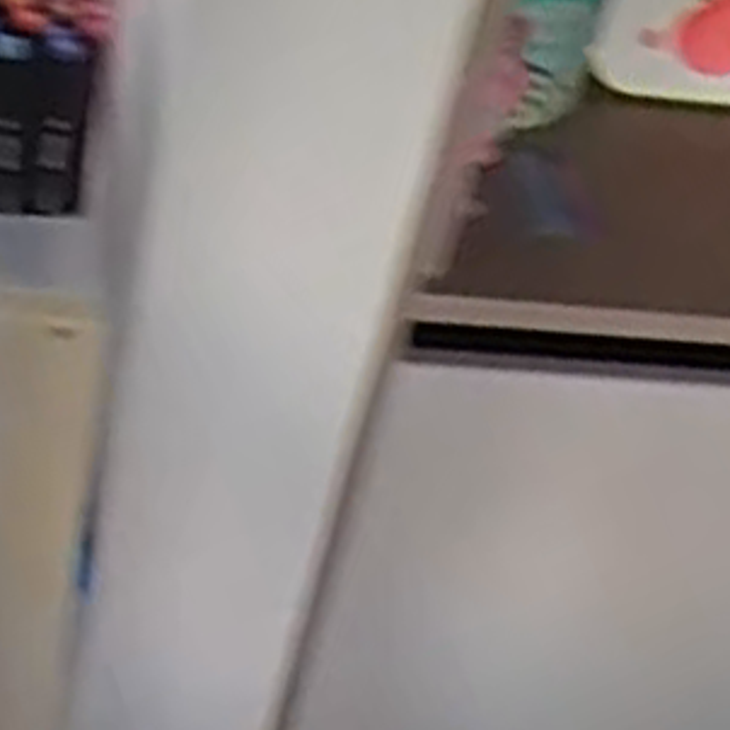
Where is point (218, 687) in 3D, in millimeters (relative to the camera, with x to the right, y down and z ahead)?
(-106, 234, 1116)

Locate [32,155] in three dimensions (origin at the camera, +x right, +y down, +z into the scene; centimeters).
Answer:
(-16.9, -10.6, 79.5)

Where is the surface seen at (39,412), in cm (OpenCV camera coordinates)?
(-19.2, 2.8, 91.2)

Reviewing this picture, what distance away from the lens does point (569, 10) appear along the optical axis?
97.0 cm

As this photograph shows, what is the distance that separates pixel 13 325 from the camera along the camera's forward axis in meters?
0.847

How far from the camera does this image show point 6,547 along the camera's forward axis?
1.009m

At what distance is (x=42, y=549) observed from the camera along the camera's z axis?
1.010 m

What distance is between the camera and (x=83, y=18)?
0.792 metres

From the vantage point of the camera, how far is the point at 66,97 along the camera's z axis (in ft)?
2.506

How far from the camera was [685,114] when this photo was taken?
106.7 centimetres

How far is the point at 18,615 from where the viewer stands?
41.33 inches

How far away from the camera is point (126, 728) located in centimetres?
113.5
